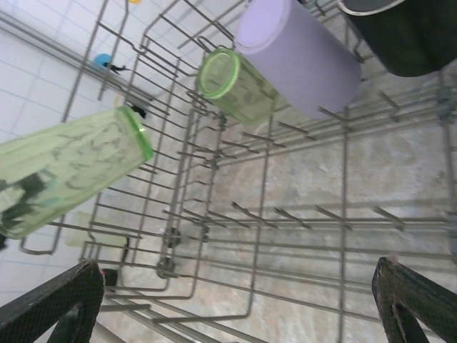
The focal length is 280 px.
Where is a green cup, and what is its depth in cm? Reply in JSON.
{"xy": [56, 167], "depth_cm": 26.0}
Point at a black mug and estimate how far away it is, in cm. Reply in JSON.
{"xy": [410, 33], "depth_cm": 21.0}
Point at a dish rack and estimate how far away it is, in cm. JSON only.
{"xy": [230, 261], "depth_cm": 40.8}
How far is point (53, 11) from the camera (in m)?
0.62
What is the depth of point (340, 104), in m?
0.30
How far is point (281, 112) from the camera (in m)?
0.42
